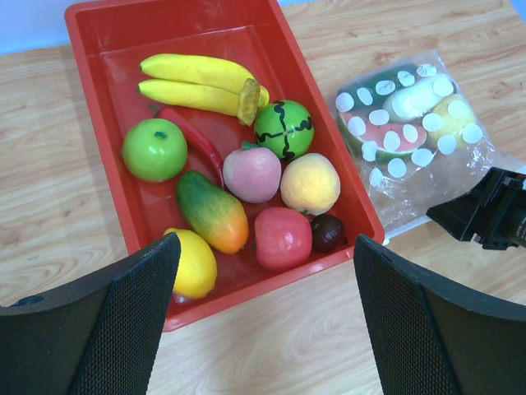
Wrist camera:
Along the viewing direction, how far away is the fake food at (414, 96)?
48.8 cm

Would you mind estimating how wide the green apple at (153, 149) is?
7.9 cm

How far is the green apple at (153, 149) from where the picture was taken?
38.3 cm

